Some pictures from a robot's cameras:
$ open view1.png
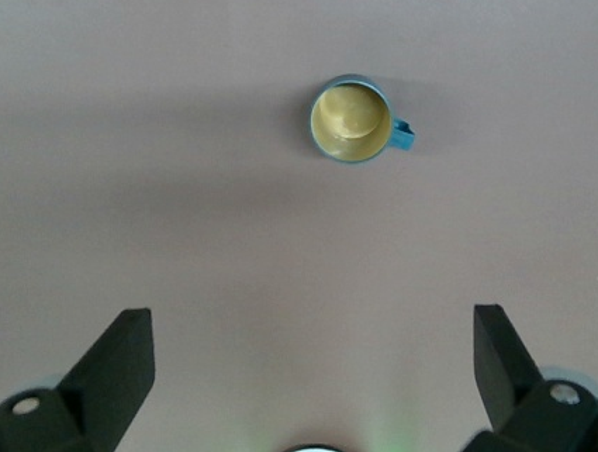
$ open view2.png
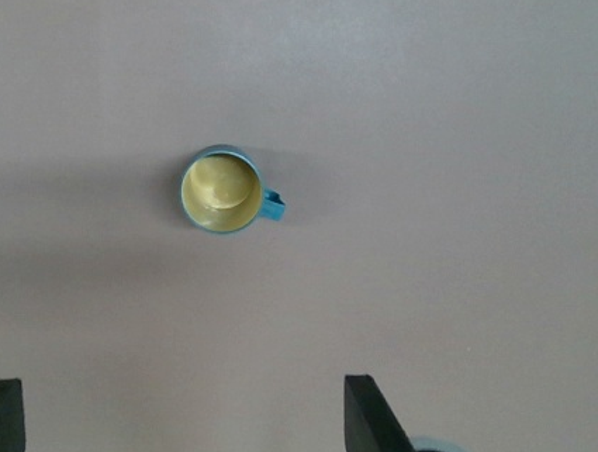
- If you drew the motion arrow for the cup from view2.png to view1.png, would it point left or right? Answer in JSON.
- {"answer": "right"}
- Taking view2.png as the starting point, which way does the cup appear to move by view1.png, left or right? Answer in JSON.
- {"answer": "right"}
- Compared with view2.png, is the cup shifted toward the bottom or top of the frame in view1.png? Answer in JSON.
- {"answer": "top"}
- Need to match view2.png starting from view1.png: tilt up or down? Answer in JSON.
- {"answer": "up"}
